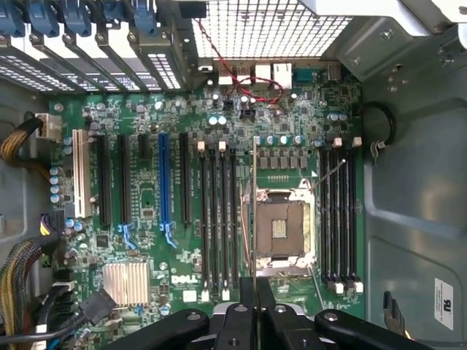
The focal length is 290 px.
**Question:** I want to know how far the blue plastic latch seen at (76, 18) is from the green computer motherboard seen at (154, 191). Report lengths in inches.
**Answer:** 6.6 inches.

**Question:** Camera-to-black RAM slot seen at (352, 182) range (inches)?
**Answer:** 11.9 inches.

